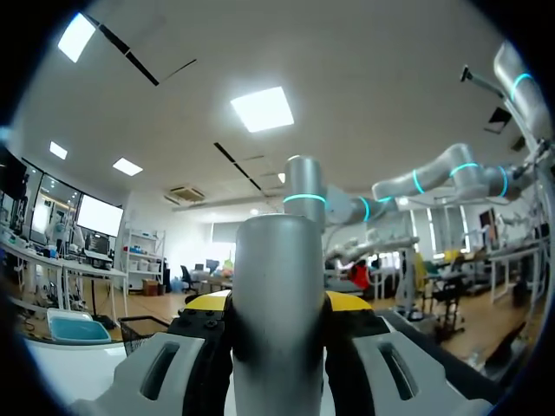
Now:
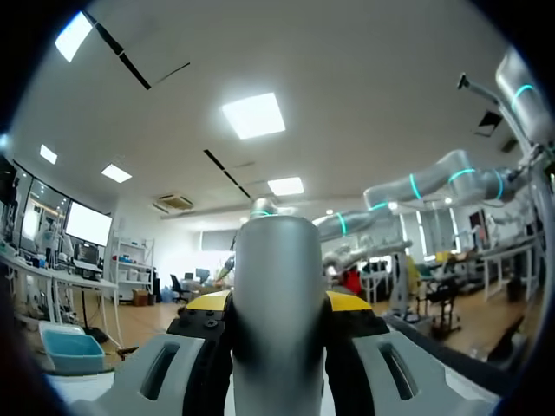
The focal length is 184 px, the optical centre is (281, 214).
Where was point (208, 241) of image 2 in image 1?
[219, 232]
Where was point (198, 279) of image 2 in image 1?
[207, 270]
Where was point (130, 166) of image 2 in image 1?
[140, 160]
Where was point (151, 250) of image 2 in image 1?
[162, 241]
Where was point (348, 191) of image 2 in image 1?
[357, 185]
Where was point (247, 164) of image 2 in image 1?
[257, 156]
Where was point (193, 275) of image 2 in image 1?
[204, 266]
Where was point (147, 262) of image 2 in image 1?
[158, 252]
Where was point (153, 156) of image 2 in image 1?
[163, 149]
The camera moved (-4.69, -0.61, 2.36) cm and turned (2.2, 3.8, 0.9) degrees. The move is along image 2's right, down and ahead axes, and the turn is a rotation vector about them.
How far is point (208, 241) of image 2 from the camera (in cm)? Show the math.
Match in image 1: (219, 232)
Lens distortion: small
Corrected for the turn = (219, 232) rotated by (-2.2, -3.8, -0.9) degrees = (205, 241)
Disparity in x = 205 - 208 = -3 px, too small to triangulate
Depth by eye ~ 566.8 cm
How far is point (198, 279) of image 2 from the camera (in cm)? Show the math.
Match in image 1: (207, 270)
Lens distortion: too large to triangulate
Depth by eye ~ 530.5 cm
